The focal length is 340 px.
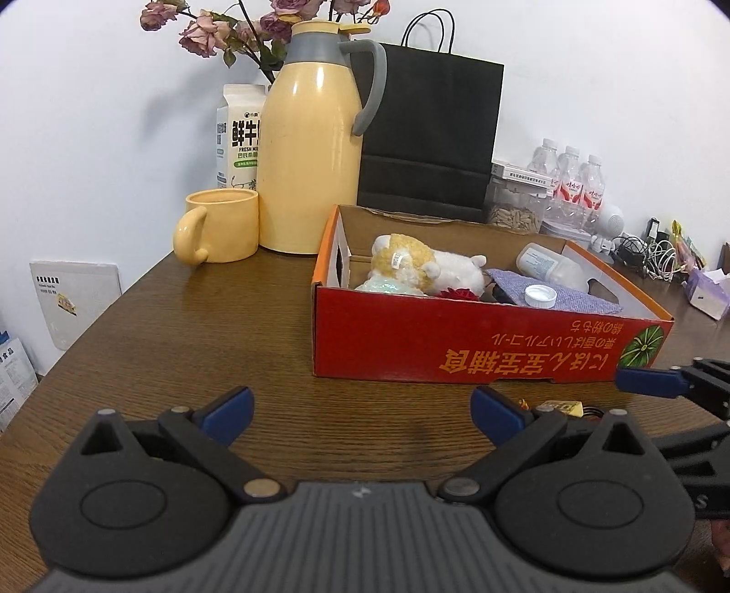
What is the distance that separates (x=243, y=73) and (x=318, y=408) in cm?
64.0

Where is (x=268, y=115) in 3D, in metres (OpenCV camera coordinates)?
(-0.116, -0.233, 0.361)

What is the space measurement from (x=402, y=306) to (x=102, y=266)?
0.866m

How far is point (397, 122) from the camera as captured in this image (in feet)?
1.611

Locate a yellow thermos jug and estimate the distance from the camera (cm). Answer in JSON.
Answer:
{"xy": [310, 151], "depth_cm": 37.2}

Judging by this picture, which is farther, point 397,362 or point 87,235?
point 87,235

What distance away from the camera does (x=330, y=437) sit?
18.8 centimetres

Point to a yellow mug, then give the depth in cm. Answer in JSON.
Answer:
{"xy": [219, 226], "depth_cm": 36.7}

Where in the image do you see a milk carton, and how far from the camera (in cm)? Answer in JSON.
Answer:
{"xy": [240, 137], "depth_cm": 43.1}

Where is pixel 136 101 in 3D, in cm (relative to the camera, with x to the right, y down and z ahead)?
(-49.8, -44.6, 52.3)

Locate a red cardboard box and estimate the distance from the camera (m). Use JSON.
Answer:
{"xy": [456, 347], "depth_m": 0.219}

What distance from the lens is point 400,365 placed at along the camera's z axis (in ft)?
0.744

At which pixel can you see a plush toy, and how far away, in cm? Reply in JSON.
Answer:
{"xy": [424, 267], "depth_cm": 26.9}

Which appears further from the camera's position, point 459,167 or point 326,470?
point 459,167

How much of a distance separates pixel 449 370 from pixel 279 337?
0.137 m

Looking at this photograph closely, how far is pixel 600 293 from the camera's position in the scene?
337mm

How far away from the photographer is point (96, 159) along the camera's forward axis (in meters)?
0.573

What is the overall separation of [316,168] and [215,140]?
1.178 feet

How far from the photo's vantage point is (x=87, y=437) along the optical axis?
6.4 centimetres

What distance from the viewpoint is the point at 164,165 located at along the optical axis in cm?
60.1

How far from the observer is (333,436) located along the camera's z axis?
190 millimetres

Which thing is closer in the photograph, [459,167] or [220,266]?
[220,266]

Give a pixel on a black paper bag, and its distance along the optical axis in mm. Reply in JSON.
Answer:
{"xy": [429, 137], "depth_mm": 499}
